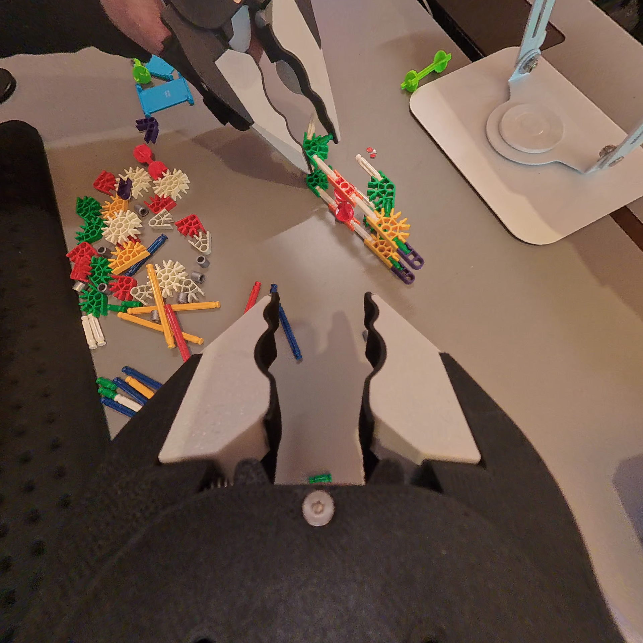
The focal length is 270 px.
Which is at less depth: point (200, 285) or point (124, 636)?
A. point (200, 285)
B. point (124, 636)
B
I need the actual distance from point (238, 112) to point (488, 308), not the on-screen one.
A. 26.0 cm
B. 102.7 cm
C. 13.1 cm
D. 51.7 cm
A
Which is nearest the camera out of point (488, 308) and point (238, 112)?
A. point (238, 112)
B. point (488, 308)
A
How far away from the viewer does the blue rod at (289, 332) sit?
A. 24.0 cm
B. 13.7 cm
A
